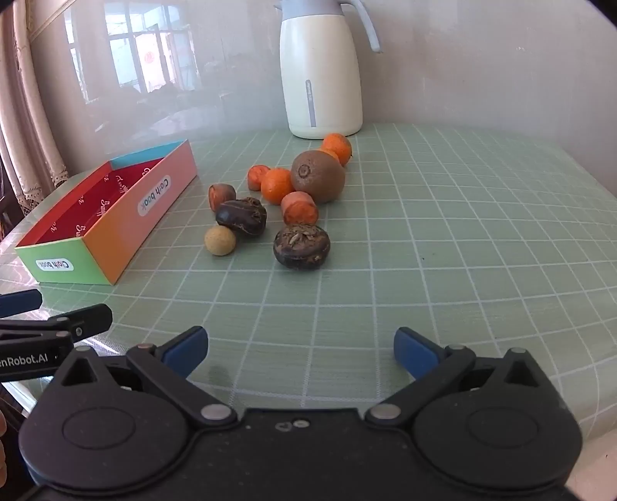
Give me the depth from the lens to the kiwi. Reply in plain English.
That's 24.0 cm.

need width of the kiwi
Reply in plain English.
5.2 cm, roughly.

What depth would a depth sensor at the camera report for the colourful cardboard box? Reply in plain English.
Looks like 19.4 cm.

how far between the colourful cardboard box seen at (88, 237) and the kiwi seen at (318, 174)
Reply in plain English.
Somewhere around 20.8 cm.

